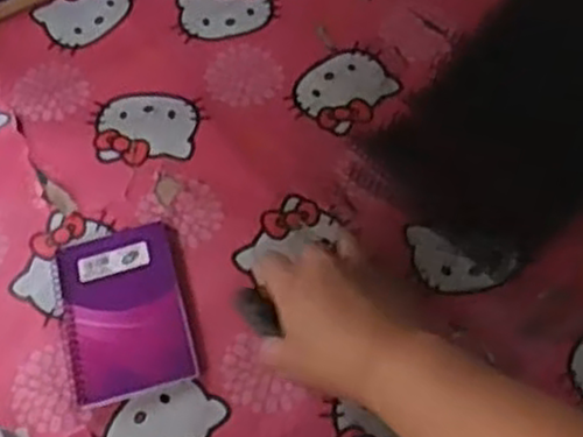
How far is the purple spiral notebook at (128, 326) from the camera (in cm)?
61.1
